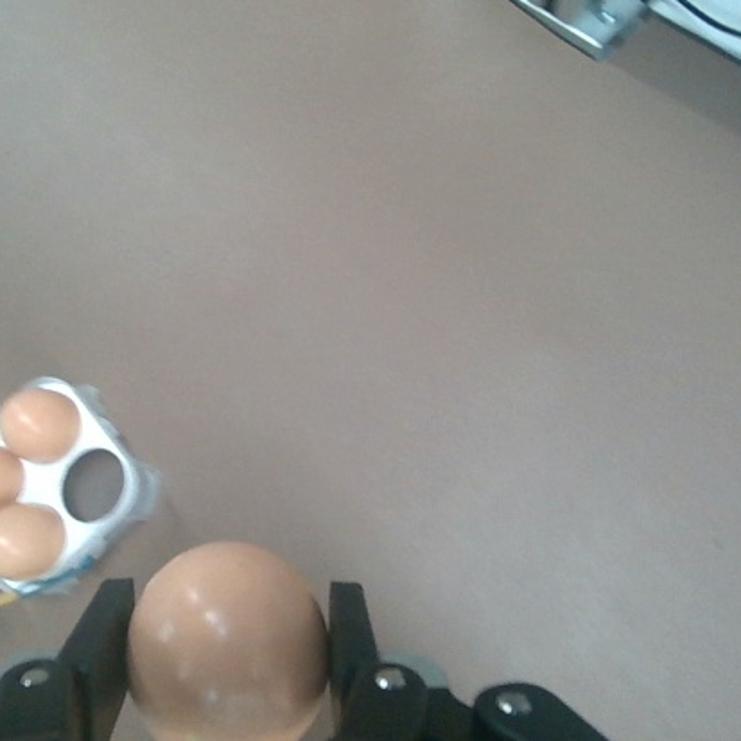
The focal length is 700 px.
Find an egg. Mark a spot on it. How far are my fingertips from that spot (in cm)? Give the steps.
Where the fingertips would meet: at (234, 625), depth ≈ 16.4 cm
Egg: at (22, 535), depth ≈ 36.0 cm
Ahead = object depth − fingertip depth = 36.0 − 16.4 = 19.6 cm
Right of the fingertips ≈ -12.3 cm
Down from the fingertips ≈ 2.5 cm
Total distance = √(ahead² + right² + down²) = √(19.6² + (-12.3)² + 2.5²) = 23.3 cm
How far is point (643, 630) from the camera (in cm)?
32.9
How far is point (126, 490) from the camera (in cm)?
37.9
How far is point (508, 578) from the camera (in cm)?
35.0
